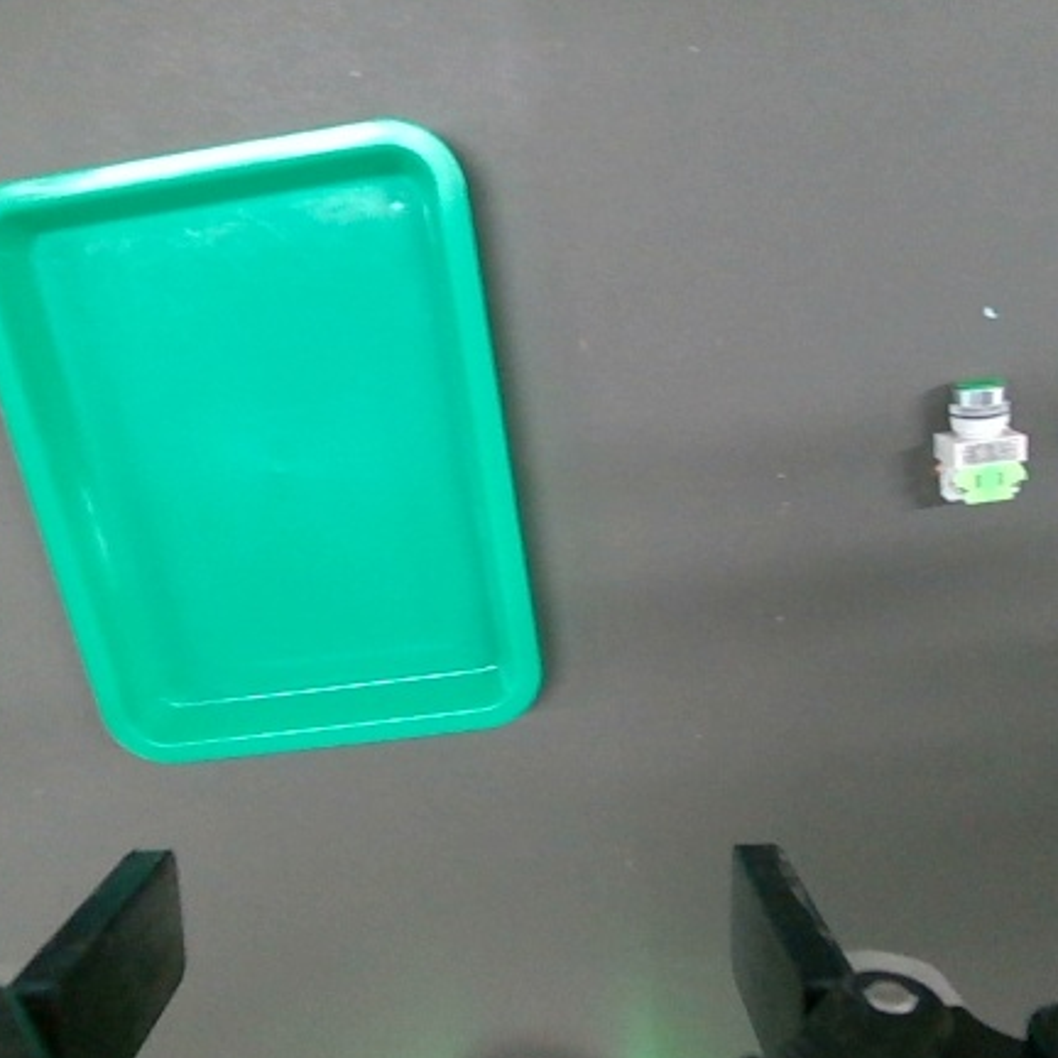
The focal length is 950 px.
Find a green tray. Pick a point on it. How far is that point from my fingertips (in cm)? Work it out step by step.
Where the fingertips would meet: pixel (459, 910), depth ≈ 16.4 cm
Green tray: pixel (236, 334), depth ≈ 51.4 cm
Ahead = object depth - fingertip depth = 51.4 - 16.4 = 35.0 cm
Right of the fingertips ≈ -14.3 cm
Down from the fingertips ≈ -18.0 cm
Distance = √(ahead² + right² + down²) = √(35.0² + (-14.3)² + (-18.0)²) = 41.9 cm
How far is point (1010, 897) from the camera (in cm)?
61.5
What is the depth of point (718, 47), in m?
0.460
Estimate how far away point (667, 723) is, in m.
0.583
